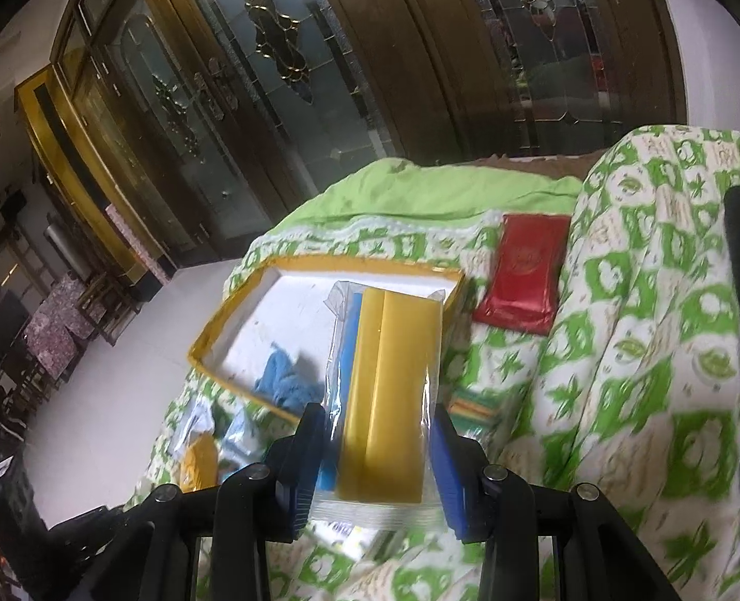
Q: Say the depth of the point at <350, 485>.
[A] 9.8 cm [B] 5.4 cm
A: A
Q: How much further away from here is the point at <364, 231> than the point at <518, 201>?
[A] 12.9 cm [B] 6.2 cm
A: B
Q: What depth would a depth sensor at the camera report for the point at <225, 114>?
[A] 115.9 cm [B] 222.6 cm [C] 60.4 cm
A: A
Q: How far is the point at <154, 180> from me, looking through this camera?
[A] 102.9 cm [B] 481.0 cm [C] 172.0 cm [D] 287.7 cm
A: C
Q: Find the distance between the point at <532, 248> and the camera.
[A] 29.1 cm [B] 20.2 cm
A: A
